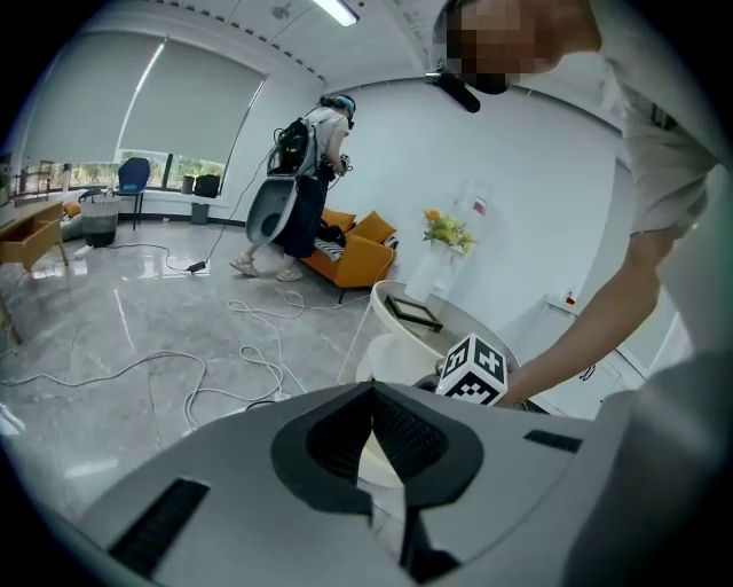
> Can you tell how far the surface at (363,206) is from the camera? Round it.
1.86 meters
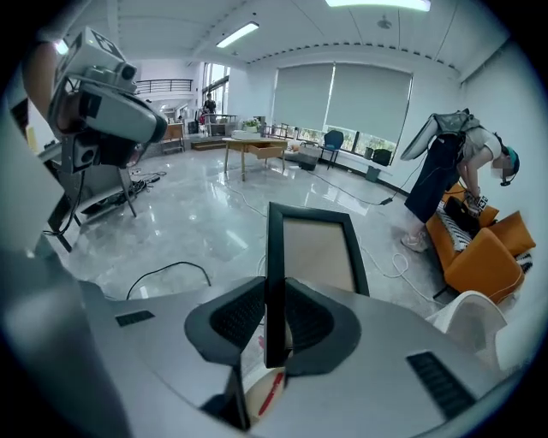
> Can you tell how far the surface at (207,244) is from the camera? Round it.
0.70 meters
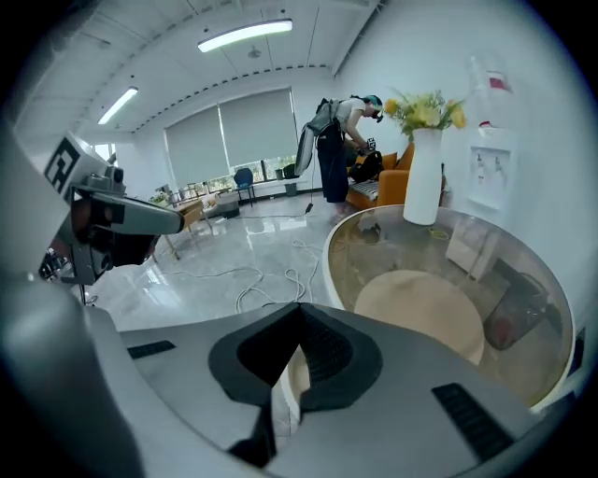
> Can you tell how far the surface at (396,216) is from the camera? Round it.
0.39 meters
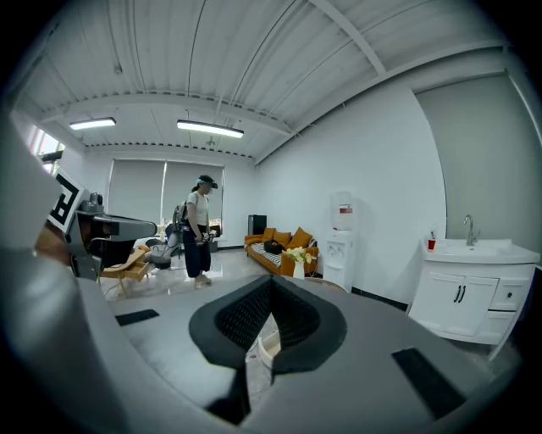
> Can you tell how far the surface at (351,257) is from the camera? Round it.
1.33 meters
